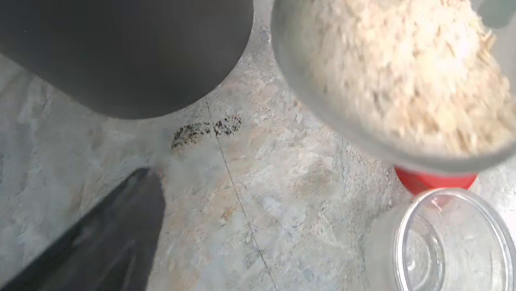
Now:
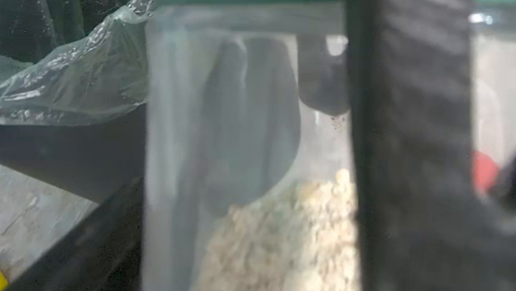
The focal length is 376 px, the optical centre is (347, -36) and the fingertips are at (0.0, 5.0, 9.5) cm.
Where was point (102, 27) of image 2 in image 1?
out of view
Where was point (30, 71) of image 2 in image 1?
out of view
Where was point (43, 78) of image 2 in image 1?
out of view
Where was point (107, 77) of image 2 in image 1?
out of view
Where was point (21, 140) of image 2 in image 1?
out of view
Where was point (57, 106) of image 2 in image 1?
out of view
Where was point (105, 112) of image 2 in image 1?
out of view
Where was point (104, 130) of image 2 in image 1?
out of view
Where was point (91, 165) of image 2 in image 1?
[35, 32]
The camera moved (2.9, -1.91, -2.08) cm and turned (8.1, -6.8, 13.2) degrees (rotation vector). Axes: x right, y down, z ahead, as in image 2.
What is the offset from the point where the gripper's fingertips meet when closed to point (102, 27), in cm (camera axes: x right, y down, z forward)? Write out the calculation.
In image 1: out of view, so can't triangulate
Depth by eye ≈ 16.0 cm
Right of the camera ≈ -10.4 cm
Down from the camera ≈ 2.5 cm
From the fingertips = (right, down, depth) − fingertips = (-10.4, 2.5, 16.0) − (0.0, 5.0, 9.5) = (-10.4, -2.5, 6.5) cm
Would closing now pinch that exact spot? no
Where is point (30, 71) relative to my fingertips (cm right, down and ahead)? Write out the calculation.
In image 1: out of view, so can't triangulate
Depth by eye ≈ 14.7 cm
Right of the camera ≈ -12.4 cm
Down from the camera ≈ 3.9 cm
From the fingertips = (right, down, depth) − fingertips = (-12.4, 3.9, 14.7) − (0.0, 5.0, 9.5) = (-12.4, -1.1, 5.2) cm
Would closing now pinch that exact spot? no
